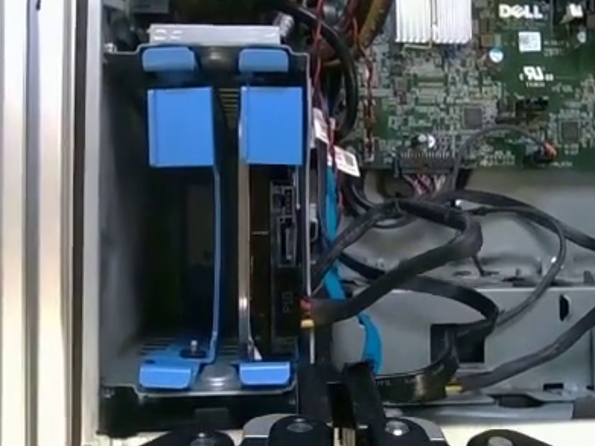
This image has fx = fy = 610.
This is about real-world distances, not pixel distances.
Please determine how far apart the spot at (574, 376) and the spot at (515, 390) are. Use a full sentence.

Measured point to point, the spot at (574, 376) and the spot at (515, 390) are 2.9 cm apart.

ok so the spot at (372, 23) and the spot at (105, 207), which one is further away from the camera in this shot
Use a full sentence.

Given the spot at (372, 23) and the spot at (105, 207), the farther one from the lens is the spot at (372, 23).

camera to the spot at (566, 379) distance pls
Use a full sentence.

Seen from the camera, the spot at (566, 379) lies at a depth of 26.7 cm.

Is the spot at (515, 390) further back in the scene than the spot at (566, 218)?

no

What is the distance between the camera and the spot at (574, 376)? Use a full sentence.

From the look of it, the spot at (574, 376) is 26.7 cm from the camera.

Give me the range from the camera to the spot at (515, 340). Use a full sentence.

The estimated depth of the spot at (515, 340) from the camera is 26.8 cm.

